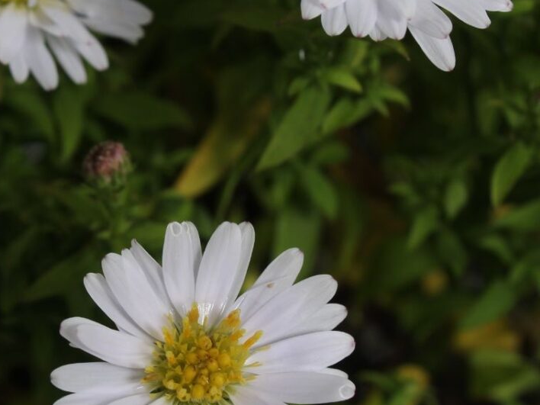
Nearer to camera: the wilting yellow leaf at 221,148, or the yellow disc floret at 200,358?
The yellow disc floret is closer to the camera.

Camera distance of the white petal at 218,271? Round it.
14cm or so.

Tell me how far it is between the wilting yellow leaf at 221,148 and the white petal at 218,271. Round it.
That's roughly 5cm.

